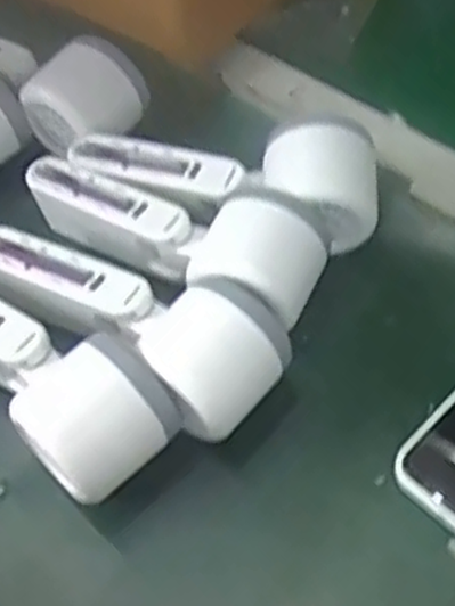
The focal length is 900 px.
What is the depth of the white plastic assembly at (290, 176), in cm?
48.9
